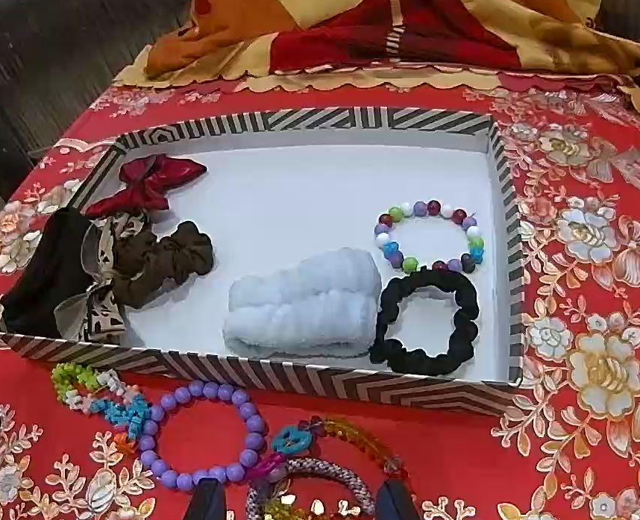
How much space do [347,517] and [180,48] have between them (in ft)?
2.020

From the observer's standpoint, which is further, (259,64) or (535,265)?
(259,64)

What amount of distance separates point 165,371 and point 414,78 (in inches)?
14.91

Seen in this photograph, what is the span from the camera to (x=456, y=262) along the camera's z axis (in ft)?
0.878

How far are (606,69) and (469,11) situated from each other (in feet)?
0.538

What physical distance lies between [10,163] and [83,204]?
3.588ft

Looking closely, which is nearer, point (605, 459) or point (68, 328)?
point (605, 459)

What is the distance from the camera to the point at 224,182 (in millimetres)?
372

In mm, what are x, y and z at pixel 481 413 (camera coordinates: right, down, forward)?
(82, 73, 211)

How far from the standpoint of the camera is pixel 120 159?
40.6cm

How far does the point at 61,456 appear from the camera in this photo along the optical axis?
23.0cm

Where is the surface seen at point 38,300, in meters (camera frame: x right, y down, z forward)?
(-0.189, 0.018, 0.269)

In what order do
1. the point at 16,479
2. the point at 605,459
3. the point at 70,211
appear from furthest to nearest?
the point at 70,211 → the point at 16,479 → the point at 605,459

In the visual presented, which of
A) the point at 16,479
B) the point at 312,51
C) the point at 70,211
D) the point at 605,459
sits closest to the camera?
the point at 605,459

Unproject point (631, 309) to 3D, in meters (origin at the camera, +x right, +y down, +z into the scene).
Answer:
(0.194, 0.018, 0.239)

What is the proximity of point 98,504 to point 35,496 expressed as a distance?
0.172 ft

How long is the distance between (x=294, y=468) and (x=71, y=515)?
0.137 m

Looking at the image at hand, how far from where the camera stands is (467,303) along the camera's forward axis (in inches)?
9.37

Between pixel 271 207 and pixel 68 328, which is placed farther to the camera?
pixel 271 207

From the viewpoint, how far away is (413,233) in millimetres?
300

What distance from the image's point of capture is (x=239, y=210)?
1.124 feet

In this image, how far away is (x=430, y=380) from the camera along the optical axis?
0.192 meters

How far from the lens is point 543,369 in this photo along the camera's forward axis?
22.3cm
